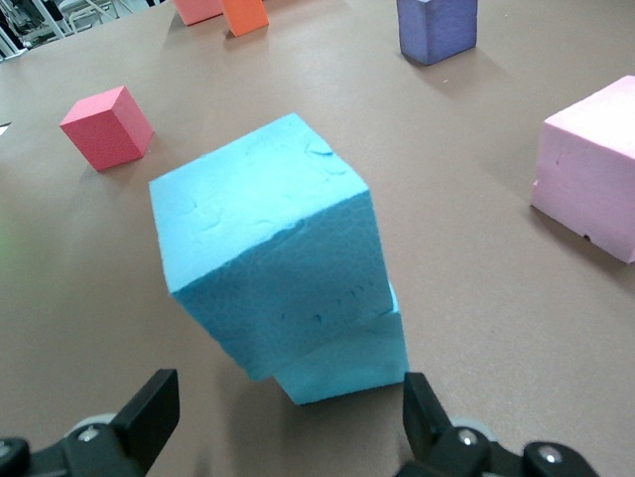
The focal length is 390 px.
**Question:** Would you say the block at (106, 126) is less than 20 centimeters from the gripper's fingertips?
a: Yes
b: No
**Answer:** b

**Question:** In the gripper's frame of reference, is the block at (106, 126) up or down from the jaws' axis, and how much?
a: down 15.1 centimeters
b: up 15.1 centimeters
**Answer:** b

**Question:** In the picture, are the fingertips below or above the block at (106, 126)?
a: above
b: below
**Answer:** b

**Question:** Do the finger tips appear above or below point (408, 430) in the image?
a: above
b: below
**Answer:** a

